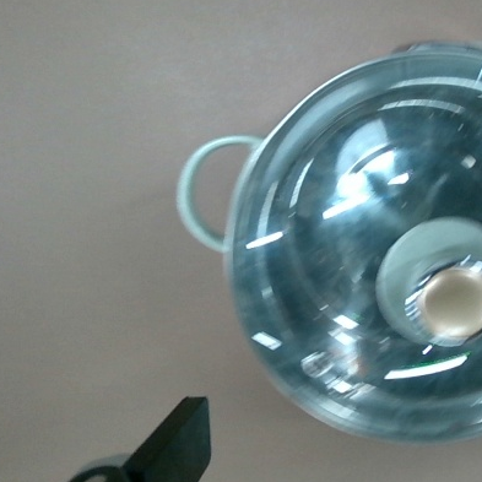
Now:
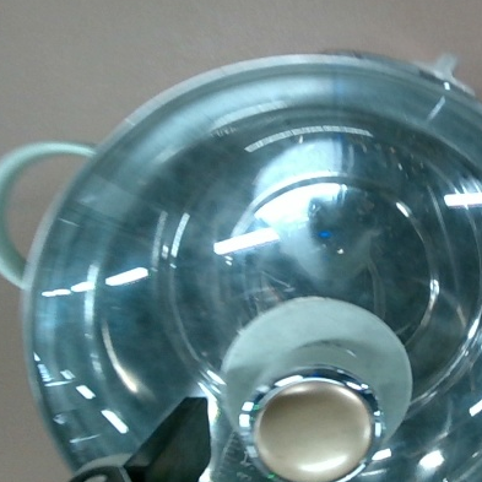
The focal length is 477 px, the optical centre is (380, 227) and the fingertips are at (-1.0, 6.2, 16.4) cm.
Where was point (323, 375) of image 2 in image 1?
[457, 265]
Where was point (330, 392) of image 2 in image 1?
[462, 277]
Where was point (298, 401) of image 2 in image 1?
[443, 285]
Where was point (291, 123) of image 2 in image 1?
[376, 103]
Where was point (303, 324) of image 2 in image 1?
[434, 237]
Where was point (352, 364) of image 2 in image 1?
[472, 259]
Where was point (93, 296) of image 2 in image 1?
[264, 250]
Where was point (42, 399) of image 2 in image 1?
[244, 324]
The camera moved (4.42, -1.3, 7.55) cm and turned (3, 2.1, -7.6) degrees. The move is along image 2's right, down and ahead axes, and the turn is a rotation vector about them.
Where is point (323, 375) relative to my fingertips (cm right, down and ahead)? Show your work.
In image 1: (457, 265)
Lens distortion: small
With the camera's turn undone = (457, 265) rotated by (-3, -2.1, 7.6) degrees = (432, 299)
Disparity in x = 432 - 323 = 109 px
Pixels from centre = 432 - 380 = 52 px
Depth = (focal length * move right - pixels from centre * move ahead) / disparity = (477 * 4.42 - 52 * 7.55) / 109 = (2108.34 - 392.6) / 109 = 1715.74 / 109 = 15.7 cm
Right of the camera = (x - centre x) * depth / focal length = (323 - 380) * 15.7 / 477 = -1.9 cm
Down from the camera = (y - centre y) * depth / focal length = (375 - 227) * 15.7 / 477 = 4.9 cm
Offset = (right, down, depth) - fingertips = (-1.9, 4.9, 15.7) - (-1.0, 6.2, 16.4) = (-0.9, -1.3, -0.7) cm
Between the fingers? maybe
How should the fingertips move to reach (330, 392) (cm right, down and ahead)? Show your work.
In image 1: (462, 277)
Lens distortion: small
With the camera's turn undone = (462, 277) rotated by (-3, -2.1, 7.6) degrees = (436, 311)
Disparity in x = 436 - 330 = 106 px
Pixels from centre = 436 - 380 = 56 px
Depth = (focal length * move right - pixels from centre * move ahead) / disparity = (477 * 4.42 - 56 * 7.55) / 106 = (2108.34 - 422.8) / 106 = 1685.54 / 106 = 15.9 cm
Right of the camera = (x - centre x) * depth / focal length = (330 - 380) * 15.9 / 477 = -1.7 cm
Down from the camera = (y - centre y) * depth / focal length = (392 - 227) * 15.9 / 477 = 5.5 cm
Offset = (right, down, depth) - fingertips = (-1.7, 5.5, 15.9) - (-1.0, 6.2, 16.4) = (-0.7, -0.7, -0.5) cm
Between the fingers? yes
